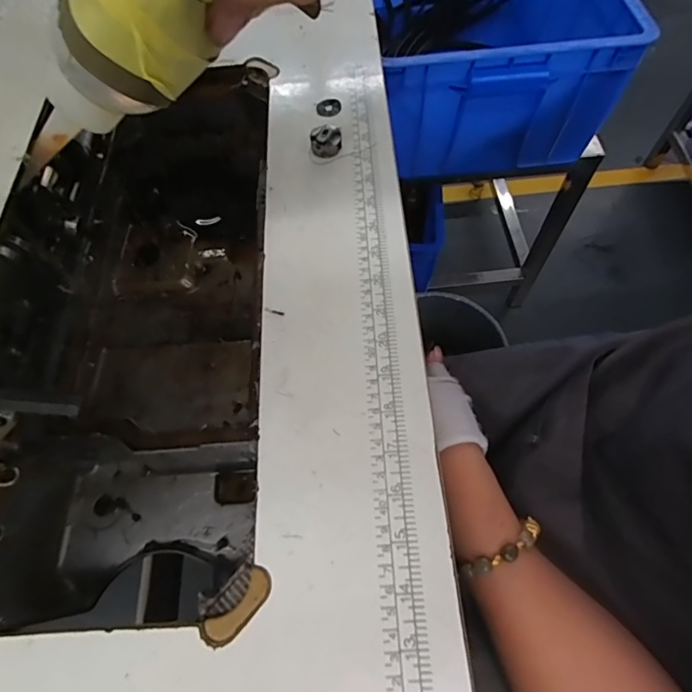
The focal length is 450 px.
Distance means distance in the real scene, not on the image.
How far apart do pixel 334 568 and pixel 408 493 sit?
2.33 inches

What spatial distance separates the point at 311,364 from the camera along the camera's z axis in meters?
0.308

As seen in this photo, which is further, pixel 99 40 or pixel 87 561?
pixel 87 561

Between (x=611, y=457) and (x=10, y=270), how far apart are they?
0.448 metres

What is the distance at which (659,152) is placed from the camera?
1.282 m

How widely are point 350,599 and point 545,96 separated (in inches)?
25.33

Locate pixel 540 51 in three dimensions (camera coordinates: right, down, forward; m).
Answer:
(0.237, -0.358, 0.549)

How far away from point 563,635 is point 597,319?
1.004 meters

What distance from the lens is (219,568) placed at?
344mm

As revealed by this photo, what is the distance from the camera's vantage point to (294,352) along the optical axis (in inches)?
12.26

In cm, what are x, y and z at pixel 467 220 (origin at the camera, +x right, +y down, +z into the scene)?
(34.2, -35.4, 127.3)

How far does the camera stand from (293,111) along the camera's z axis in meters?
0.420

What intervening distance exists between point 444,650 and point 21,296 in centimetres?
30.2

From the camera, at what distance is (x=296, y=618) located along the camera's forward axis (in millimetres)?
240

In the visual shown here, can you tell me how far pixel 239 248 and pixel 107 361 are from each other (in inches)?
6.36

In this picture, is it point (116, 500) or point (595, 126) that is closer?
point (116, 500)

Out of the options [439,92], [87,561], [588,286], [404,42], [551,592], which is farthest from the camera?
[588,286]

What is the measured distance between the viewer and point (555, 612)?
272 mm

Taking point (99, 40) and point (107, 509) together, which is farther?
point (107, 509)

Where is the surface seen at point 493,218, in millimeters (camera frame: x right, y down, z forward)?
(413, -358, 1267)

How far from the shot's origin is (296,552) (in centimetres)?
25.5

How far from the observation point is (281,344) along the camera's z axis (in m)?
0.314

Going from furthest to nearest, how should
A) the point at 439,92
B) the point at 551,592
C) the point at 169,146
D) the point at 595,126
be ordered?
the point at 595,126, the point at 439,92, the point at 169,146, the point at 551,592
